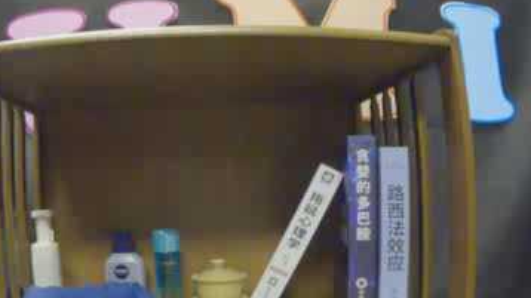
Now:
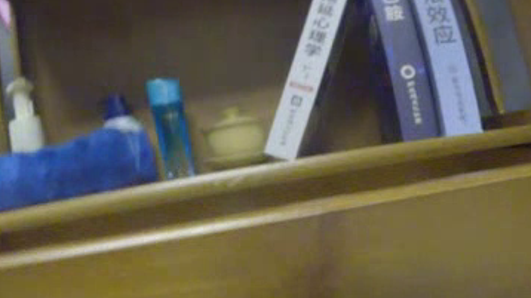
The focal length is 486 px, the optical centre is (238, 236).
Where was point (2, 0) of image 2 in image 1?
[28, 115]
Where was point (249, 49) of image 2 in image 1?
[246, 199]
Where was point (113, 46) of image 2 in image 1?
[125, 176]
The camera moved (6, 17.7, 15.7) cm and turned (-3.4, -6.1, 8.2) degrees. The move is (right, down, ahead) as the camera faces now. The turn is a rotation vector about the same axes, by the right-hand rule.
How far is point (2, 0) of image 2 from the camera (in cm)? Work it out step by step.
In image 1: (28, 115)
Lens distortion: too large to triangulate
Estimated depth ≈ 57.6 cm
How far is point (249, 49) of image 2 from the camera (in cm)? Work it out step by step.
In image 1: (246, 199)
Lens distortion: too large to triangulate
Estimated depth ≈ 64.5 cm
